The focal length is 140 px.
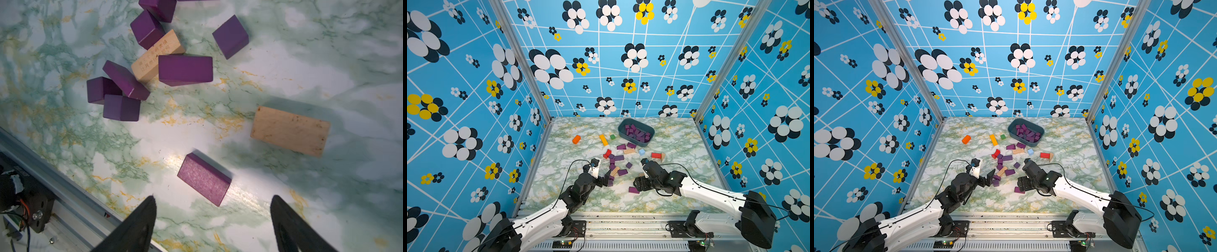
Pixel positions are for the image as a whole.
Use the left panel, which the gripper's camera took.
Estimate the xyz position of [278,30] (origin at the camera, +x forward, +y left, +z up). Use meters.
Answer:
(0.157, -0.077, 0.097)

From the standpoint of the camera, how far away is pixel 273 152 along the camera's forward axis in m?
0.156

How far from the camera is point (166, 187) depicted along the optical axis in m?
0.190

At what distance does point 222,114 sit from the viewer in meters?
0.171

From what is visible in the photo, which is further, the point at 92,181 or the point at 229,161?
the point at 92,181

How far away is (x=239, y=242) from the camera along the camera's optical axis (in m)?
0.162

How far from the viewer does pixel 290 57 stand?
153mm

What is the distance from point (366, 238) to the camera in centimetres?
13.3

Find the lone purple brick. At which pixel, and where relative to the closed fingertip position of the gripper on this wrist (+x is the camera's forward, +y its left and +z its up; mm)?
(204,178), offset (66, 6, -9)

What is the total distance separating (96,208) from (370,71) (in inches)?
15.08

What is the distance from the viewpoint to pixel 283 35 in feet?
0.510

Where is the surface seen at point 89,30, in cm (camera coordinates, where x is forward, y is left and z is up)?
(23.5, 20.3, 14.4)

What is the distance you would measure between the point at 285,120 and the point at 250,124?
41 mm

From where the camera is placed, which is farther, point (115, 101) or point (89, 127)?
point (89, 127)

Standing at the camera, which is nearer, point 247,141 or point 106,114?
point 247,141

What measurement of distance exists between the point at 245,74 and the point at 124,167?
210 millimetres

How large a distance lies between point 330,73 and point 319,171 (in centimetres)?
9.4

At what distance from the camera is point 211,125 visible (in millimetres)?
174
